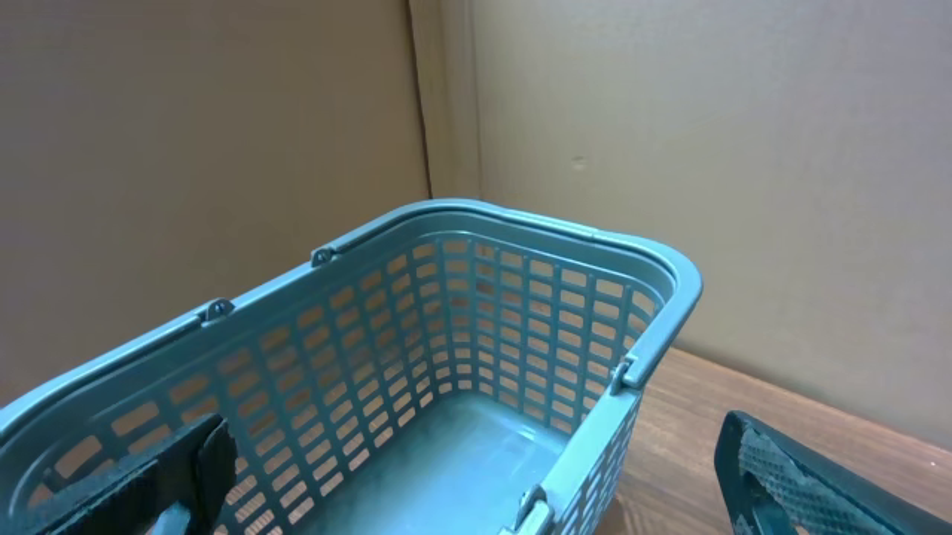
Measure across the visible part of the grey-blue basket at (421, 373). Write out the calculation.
True size: about 36.0 cm
Edges: (78, 367), (653, 367)
Size in the image = 653 - 78 = 575 px
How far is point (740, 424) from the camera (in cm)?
8.7
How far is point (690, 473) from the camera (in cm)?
52.8
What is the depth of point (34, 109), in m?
0.396
